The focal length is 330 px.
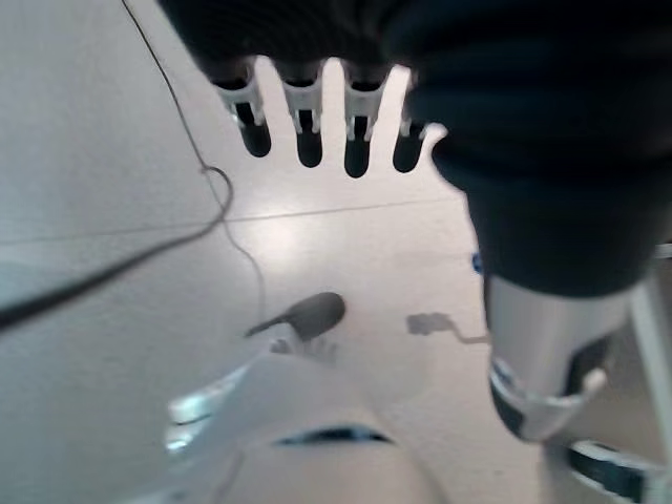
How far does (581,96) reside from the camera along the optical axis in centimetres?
7.2

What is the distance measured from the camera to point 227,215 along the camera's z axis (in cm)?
64.6

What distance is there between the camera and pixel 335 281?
24.69 inches

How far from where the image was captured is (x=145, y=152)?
69.6 centimetres

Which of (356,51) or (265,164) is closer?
(356,51)

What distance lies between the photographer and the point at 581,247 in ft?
0.343

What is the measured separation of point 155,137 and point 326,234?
42.6 cm

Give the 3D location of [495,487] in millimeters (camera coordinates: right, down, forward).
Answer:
(268, 383, 576)

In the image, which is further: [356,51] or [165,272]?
[165,272]

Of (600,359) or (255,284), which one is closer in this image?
(600,359)

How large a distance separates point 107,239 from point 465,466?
2.626 ft

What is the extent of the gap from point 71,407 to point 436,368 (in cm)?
67.1

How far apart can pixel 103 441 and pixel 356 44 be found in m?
0.762

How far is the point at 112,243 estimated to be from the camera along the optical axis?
0.657 meters

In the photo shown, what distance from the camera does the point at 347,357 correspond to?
23.57 inches

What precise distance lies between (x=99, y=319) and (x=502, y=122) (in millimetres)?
753

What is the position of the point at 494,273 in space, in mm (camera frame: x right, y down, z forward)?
(62, 2, 134)

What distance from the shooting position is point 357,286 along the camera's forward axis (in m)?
0.628

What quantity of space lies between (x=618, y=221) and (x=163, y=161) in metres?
0.779

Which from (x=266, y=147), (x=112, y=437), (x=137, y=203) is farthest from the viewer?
(x=137, y=203)

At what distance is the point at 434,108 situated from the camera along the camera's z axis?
9.6 centimetres

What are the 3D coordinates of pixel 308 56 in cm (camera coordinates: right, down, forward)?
(-0.9, -5.4, 8.4)

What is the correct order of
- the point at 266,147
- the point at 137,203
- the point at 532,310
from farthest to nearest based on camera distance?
1. the point at 137,203
2. the point at 266,147
3. the point at 532,310
